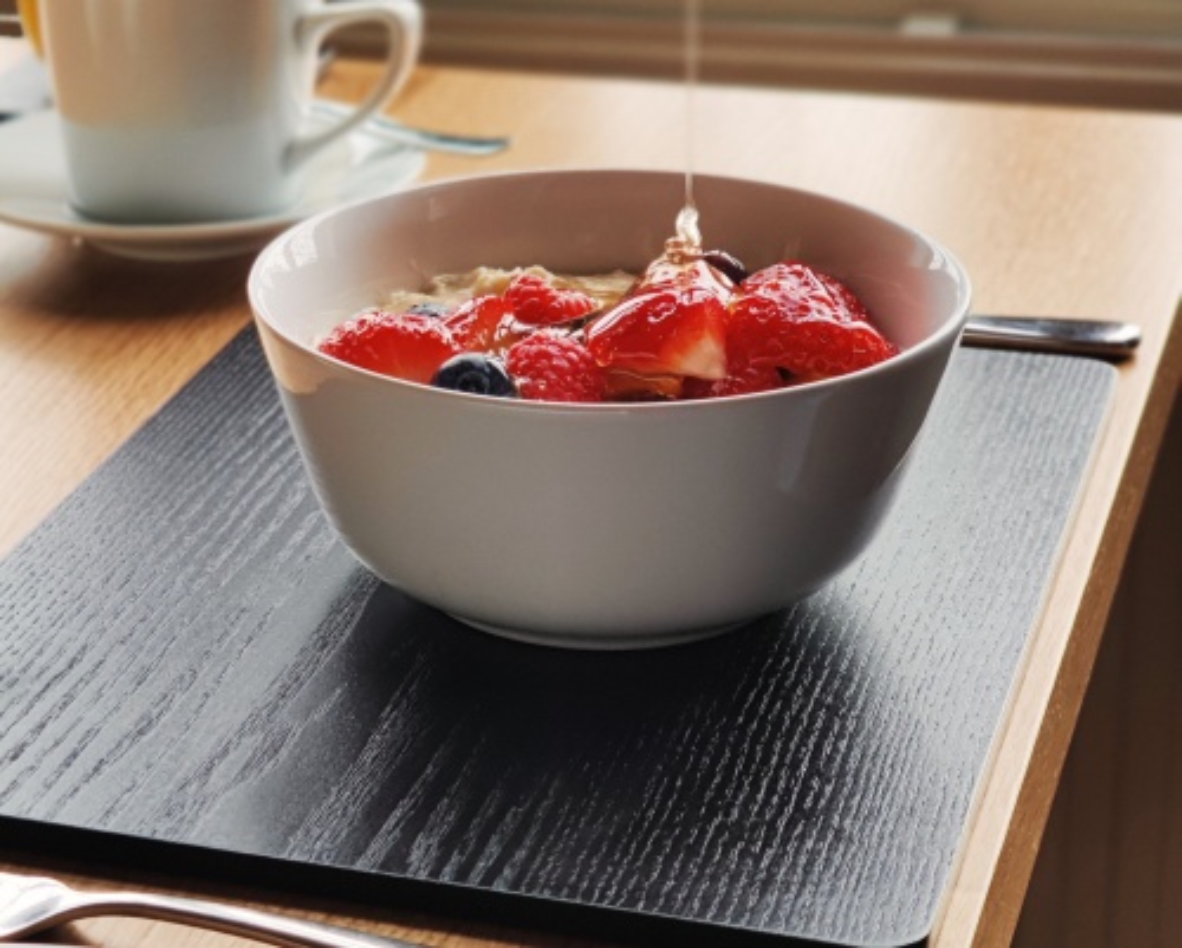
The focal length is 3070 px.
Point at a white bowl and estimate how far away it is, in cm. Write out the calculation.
Location: (604, 469)
Endpoints: (284, 398), (923, 419)
Apparent size = √((923 - 284)² + (419 - 398)²) = 639 px
True size ≈ 12.7 cm
Depth = focal length × true size / apparent size = 3070 × 12.7 / 639 = 61.0 cm
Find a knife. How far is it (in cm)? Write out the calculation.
Location: (1055, 336)
Endpoints: (965, 329), (1140, 339)
Apparent size = √((1140 - 965)² + (339 - 329)²) = 175 px
True size ≈ 4.5 cm
Depth = focal length × true size / apparent size = 3070 × 4.5 / 175 = 78.9 cm
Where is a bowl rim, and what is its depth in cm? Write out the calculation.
Location: (601, 410)
Endpoints: (247, 282), (970, 303)
Apparent size = √((970 - 247)² + (303 - 282)²) = 723 px
True size ≈ 14.8 cm
Depth = focal length × true size / apparent size = 3070 × 14.8 / 723 = 62.8 cm
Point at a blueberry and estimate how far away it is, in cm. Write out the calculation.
Location: (476, 377)
Endpoints: (440, 369), (516, 386)
Apparent size = √((516 - 440)² + (386 - 369)²) = 78 px
True size ≈ 1.5 cm
Depth = focal length × true size / apparent size = 3070 × 1.5 / 78 = 59.0 cm
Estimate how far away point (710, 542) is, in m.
0.605
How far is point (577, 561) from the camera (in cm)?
60.2
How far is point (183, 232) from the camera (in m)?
0.861
